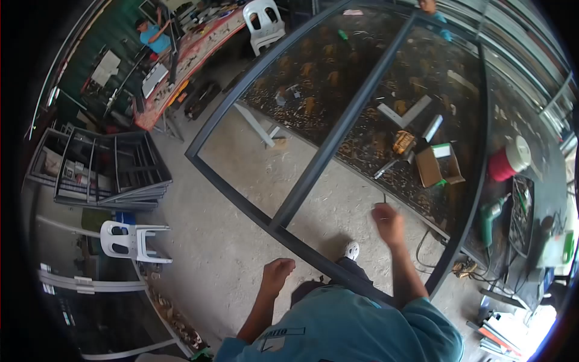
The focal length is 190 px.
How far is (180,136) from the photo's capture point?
186.2 cm

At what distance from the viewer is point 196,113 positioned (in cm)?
186.0

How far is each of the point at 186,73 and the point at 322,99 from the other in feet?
5.137

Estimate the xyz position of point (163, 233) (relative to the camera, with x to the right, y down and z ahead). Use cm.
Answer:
(-161.9, 63.6, 158.1)

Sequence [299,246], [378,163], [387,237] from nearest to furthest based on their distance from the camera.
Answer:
1. [387,237]
2. [299,246]
3. [378,163]

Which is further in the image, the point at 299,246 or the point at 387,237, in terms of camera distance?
the point at 299,246

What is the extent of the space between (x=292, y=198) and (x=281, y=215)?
65mm

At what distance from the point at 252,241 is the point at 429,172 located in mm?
1317

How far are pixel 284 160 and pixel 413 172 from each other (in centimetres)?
109.4

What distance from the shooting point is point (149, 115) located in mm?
1259

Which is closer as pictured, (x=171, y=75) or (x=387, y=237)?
(x=387, y=237)

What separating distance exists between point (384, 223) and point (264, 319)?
393 mm

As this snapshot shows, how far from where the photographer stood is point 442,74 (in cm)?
63.0

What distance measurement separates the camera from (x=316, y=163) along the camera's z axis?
0.610 m

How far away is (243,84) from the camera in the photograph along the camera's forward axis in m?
0.845

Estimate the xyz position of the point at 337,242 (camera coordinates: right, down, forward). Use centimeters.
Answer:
(22.3, 47.0, 127.9)

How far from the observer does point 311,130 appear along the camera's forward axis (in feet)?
2.292

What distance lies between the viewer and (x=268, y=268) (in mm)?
431

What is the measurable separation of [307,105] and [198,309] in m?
2.028

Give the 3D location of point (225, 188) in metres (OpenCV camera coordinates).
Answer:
(-0.315, 0.041, 0.672)

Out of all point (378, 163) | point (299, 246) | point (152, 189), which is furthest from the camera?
point (152, 189)

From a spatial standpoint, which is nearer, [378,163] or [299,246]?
[299,246]

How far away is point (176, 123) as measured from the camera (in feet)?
6.580
